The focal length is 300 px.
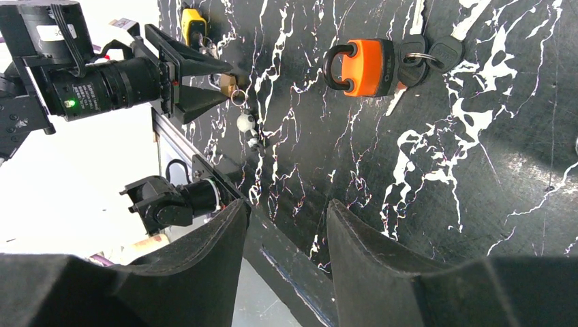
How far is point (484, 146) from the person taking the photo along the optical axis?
0.208m

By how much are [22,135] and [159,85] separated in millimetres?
147

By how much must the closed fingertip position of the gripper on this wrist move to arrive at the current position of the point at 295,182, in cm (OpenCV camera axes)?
(1.5, 0.2, 22.7)

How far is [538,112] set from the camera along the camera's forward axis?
18.2 centimetres

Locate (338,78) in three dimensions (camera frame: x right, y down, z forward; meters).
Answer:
(0.048, -0.086, 0.290)

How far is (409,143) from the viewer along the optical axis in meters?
0.249

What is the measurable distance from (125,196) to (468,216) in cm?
46.2

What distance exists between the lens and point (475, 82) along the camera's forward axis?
203 mm

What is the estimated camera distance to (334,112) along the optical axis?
30.4 centimetres

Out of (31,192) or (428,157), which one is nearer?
(428,157)

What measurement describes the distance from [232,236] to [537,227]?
0.205 m

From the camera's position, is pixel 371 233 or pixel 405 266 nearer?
pixel 405 266

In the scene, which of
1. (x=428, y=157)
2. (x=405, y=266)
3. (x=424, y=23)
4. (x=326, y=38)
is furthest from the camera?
(x=326, y=38)

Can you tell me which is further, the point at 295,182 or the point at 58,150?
the point at 58,150

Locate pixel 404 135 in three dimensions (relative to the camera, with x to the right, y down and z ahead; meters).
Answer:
(0.098, -0.027, 0.251)

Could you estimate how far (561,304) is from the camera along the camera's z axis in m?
0.031

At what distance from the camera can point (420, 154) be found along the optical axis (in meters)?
0.244

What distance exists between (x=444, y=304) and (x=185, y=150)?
0.643 m

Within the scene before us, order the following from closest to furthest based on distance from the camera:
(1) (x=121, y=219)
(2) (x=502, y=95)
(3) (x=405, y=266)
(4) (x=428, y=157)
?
1. (3) (x=405, y=266)
2. (2) (x=502, y=95)
3. (4) (x=428, y=157)
4. (1) (x=121, y=219)

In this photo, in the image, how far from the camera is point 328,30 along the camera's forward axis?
0.286 metres

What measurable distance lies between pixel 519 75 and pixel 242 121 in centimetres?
30.6

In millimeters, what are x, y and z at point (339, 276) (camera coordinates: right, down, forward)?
(19, 41, 111)

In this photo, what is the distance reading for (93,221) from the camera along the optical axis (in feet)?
1.415

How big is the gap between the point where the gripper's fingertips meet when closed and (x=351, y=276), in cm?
6.7

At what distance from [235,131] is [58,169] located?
0.475 metres

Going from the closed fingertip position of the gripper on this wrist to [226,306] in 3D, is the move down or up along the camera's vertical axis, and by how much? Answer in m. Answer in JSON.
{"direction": "down", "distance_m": 0.032}

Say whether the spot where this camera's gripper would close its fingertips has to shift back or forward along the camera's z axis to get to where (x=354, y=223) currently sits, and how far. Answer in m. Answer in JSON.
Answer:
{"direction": "back", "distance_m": 0.042}
